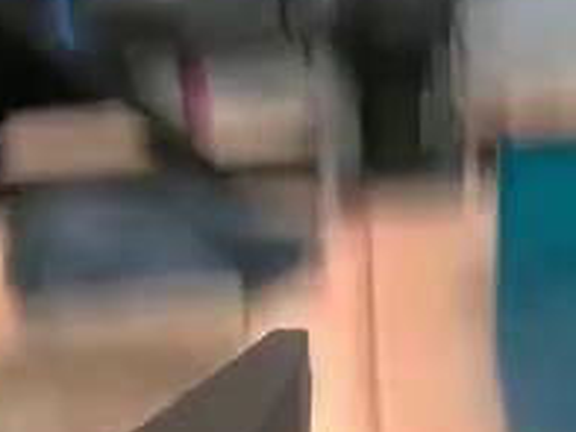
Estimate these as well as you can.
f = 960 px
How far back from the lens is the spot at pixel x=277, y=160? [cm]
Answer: ~76.0 cm.
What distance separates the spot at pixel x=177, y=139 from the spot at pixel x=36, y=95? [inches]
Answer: ~7.2 in.
